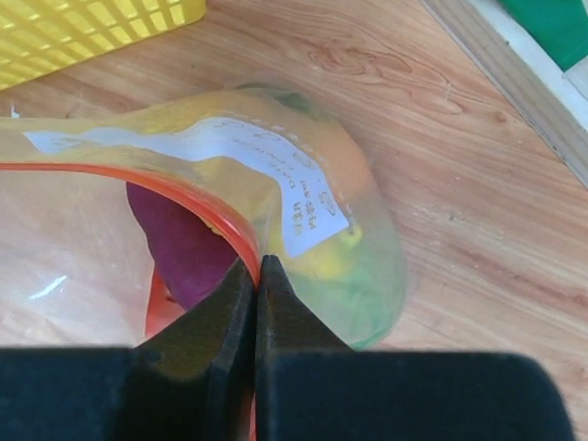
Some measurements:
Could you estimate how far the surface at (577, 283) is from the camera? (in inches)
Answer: 16
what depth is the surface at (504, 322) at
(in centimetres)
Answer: 40
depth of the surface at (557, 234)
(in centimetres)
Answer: 40
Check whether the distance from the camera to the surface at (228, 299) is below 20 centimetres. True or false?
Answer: true
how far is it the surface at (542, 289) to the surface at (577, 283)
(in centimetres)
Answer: 3
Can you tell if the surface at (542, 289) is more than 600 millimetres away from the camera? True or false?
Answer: false
